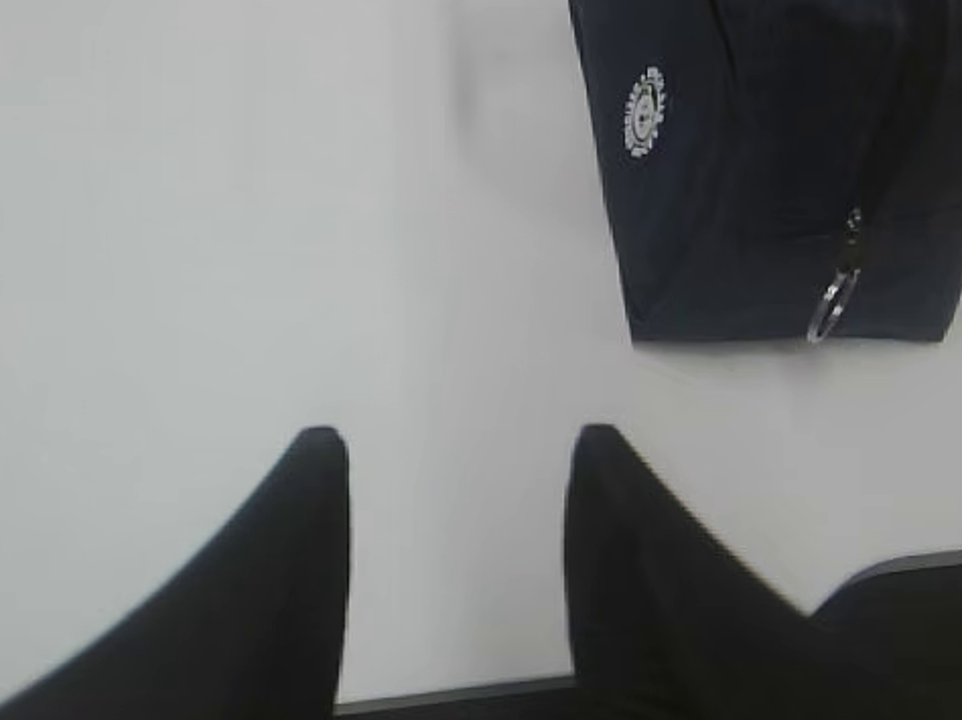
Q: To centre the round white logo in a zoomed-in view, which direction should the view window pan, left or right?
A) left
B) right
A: B) right
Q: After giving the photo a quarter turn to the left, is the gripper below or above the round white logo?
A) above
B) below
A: B) below
